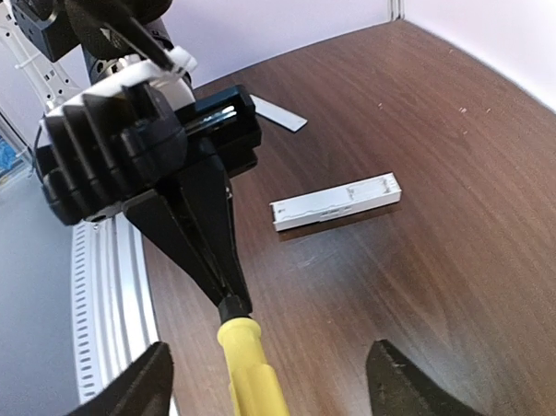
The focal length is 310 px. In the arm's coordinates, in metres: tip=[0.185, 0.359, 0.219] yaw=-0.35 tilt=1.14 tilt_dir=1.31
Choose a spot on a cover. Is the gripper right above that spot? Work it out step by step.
Cover: at (278, 114)
Where the gripper would land: (277, 366)
Offset right in the picture ≈ -0.018 m
Offset up in the picture ≈ 0.407 m
Picture right, in the arm's axes = (cos(yaw), sin(yaw)) = (cos(-0.35), sin(-0.35)) = (0.939, -0.343)
Picture up, in the arm's axes = (-sin(yaw), cos(yaw)) = (0.343, 0.939)
Move = offset right * picture right + offset up * picture up = -0.018 * (0.939, -0.343) + 0.407 * (0.343, 0.939) = (0.123, 0.388) m
Goal = tip + move = (0.185, 0.359) + (0.123, 0.388) = (0.308, 0.747) m
Length of the move = sqrt(0.123^2 + 0.388^2) = 0.407 m
Lined up (within 0.02 m)? 0.407 >= 0.02, so no
